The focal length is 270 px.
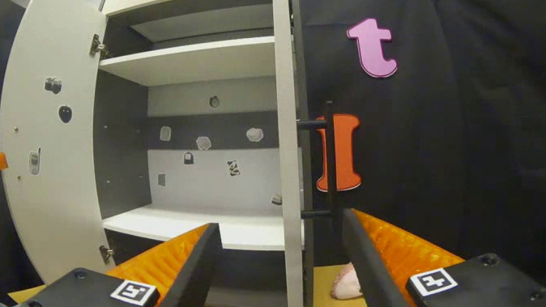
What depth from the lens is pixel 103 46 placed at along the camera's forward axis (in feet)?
1.674

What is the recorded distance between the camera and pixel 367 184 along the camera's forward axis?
950 millimetres

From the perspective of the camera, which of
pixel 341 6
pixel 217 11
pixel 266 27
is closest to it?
pixel 217 11

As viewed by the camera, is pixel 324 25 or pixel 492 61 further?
pixel 324 25

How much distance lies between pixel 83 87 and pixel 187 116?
38.2 centimetres

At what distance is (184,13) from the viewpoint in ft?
1.881

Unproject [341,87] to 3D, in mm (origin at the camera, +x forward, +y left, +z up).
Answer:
(946, -267, 283)

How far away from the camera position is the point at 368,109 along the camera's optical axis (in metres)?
0.934

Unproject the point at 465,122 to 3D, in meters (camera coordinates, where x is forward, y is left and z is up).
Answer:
(0.819, -0.764, 0.102)

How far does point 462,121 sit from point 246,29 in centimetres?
91.6

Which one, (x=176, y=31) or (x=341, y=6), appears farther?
(x=341, y=6)

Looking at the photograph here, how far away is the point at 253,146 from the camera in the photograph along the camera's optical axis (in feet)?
2.630

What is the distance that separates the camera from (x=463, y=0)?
27.98 inches

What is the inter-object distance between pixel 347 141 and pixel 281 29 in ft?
2.608

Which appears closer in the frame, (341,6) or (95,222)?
(95,222)

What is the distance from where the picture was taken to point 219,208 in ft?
2.713

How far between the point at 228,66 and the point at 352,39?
0.607 meters

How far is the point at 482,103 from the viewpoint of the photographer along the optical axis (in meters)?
0.733

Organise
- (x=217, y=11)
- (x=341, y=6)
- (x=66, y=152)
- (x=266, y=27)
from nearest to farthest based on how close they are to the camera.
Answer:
(x=66, y=152) < (x=217, y=11) < (x=266, y=27) < (x=341, y=6)

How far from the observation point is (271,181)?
0.801 metres

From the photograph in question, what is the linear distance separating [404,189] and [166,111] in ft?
3.090

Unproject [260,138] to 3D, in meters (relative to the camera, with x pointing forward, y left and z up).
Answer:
(0.797, 0.039, 0.053)

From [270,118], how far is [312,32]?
494 mm
